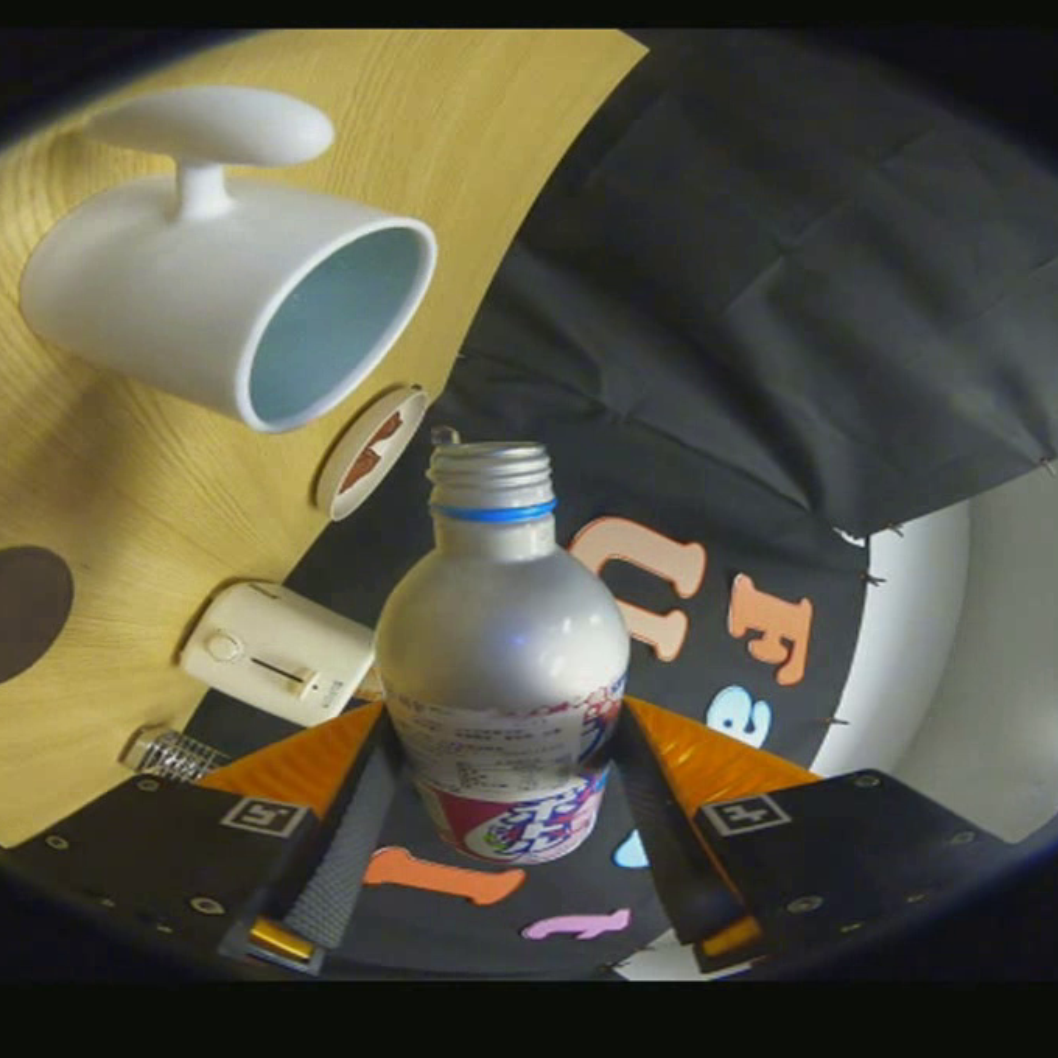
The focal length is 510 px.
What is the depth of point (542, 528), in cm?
11.2
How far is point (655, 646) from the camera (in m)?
0.90
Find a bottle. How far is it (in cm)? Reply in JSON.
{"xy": [504, 644], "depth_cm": 10.2}
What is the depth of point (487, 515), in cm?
10.6
